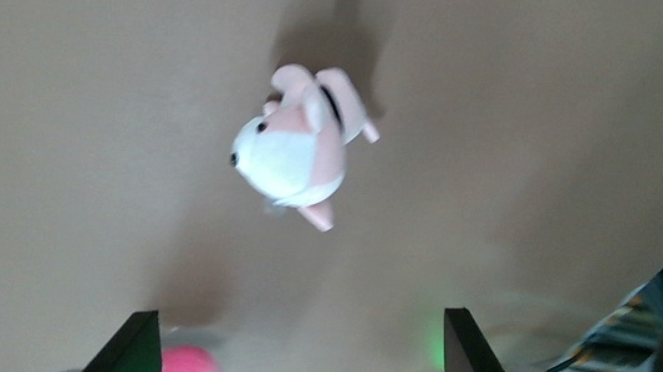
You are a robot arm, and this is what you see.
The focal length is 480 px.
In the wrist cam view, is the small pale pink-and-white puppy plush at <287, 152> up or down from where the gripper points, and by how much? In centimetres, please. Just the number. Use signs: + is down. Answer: -1.4
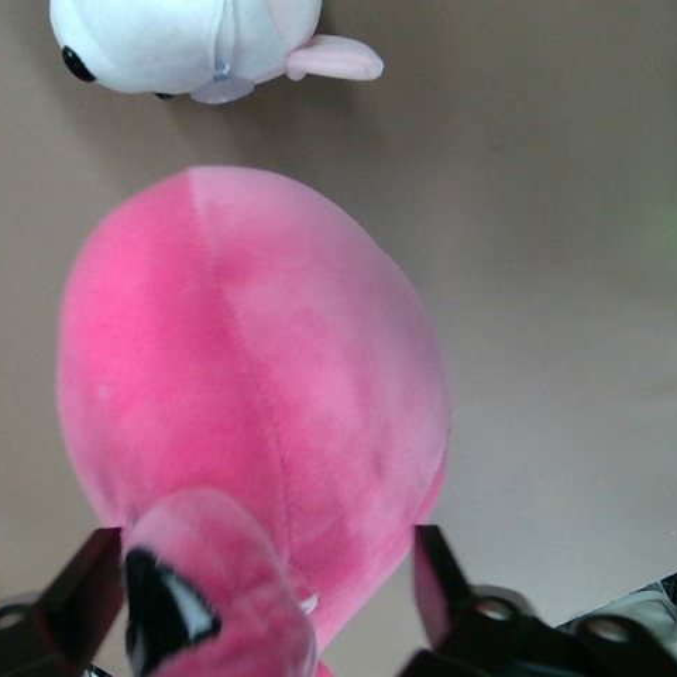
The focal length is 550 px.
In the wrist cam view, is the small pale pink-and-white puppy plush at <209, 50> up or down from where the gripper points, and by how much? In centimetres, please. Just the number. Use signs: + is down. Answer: -16.3
